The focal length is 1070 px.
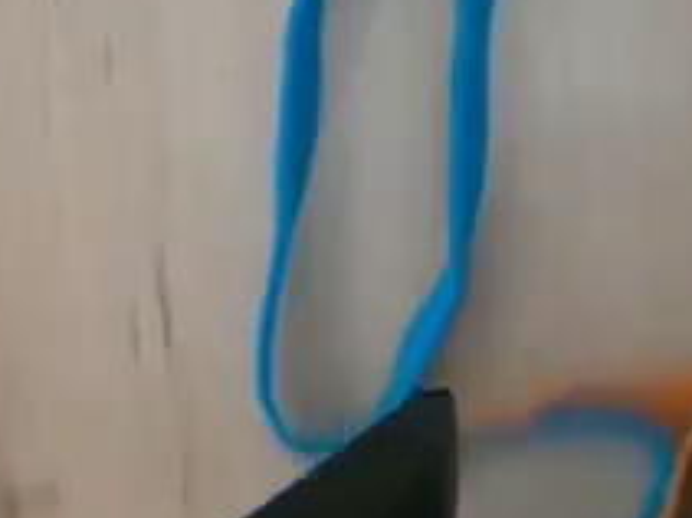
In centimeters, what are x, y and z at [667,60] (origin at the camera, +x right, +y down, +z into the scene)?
(4.2, -2.6, 13.4)

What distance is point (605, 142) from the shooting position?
0.136 metres

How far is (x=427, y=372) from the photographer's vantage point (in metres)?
0.142

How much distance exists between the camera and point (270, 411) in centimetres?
14.5

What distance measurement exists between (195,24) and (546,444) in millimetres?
72

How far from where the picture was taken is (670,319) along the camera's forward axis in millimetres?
135

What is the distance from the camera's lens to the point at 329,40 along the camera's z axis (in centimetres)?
14.2

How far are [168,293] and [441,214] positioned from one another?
38 millimetres

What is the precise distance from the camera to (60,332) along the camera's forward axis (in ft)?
0.492

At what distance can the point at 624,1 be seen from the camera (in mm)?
134

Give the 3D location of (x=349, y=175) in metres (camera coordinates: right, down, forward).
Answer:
(0.001, -0.011, 0.142)

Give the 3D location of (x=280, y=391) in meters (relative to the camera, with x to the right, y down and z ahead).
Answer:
(-0.008, 0.018, 0.145)

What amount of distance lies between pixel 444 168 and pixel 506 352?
0.026 meters

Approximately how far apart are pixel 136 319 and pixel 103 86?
0.031 meters

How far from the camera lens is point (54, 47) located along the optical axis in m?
0.148

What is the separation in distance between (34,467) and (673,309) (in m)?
0.088

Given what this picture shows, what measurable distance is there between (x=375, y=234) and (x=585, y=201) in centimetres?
2.8

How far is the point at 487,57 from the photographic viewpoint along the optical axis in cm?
13.8
